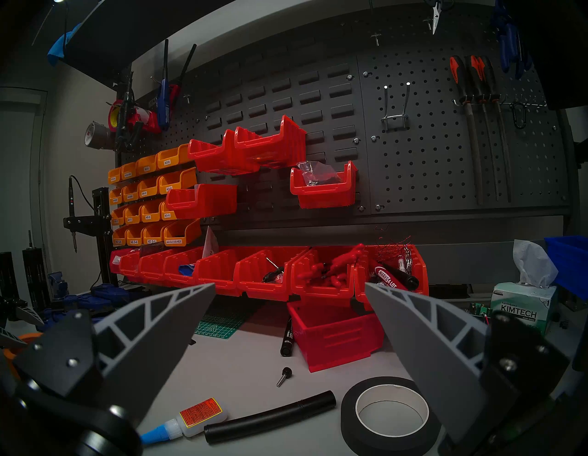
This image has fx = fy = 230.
The z-distance from the camera to the pegboard at 430,152 is 0.433 metres.
The distance from the surface at 173,384 to the pegboard at 430,152 is 0.623 metres.
Looking at the surface at 441,168 and the surface at 173,384, what sits nearer the lens is the surface at 173,384.
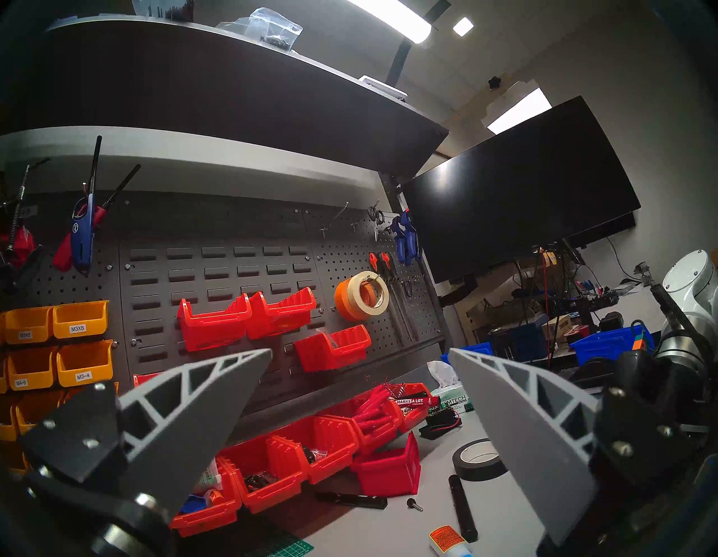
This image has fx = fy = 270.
The z-distance from the camera to the orange tape roll at 343,301 is 0.703 metres.
The distance from the cream tape roll at 375,308 to the orange tape roll at 343,301 is 0.084 metres.
Looking at the surface at 149,75 and the surface at 417,198, what sits nearer the lens is the surface at 149,75.
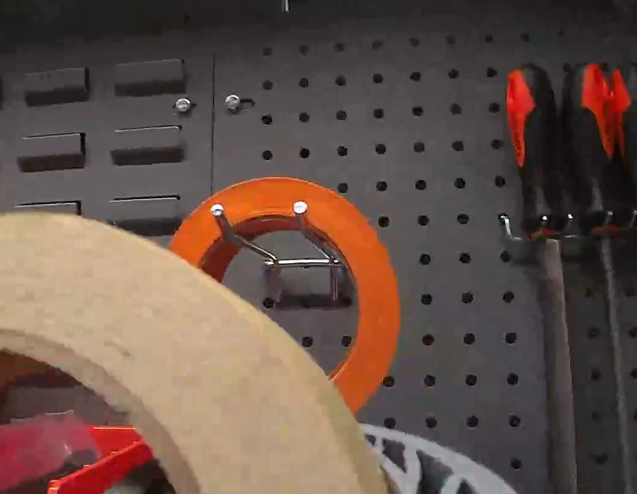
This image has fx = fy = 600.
The z-distance from the camera to the orange tape roll at 375,280 is 0.261 metres.
The distance from the surface at 498,202 to the orange tape roll at 375,280 is 0.155 metres.
Looking at the cream tape roll at 60,272 and the surface at 498,202, what sits nearer the lens is the cream tape roll at 60,272.
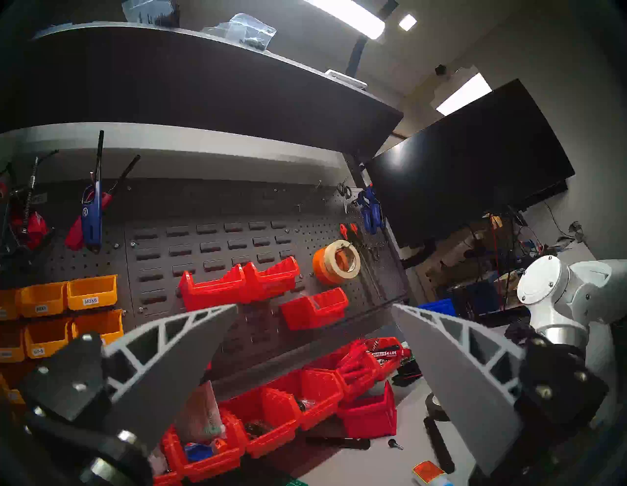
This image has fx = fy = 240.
The z-distance from the camera to the cream tape roll at 344,260 is 0.742 metres.
The distance from the cream tape roll at 344,260 to the orange tape roll at 320,267 is 0.087 metres.
Looking at the surface at 296,54 and the orange tape roll at 320,267, what sits nearer the lens is the orange tape roll at 320,267.
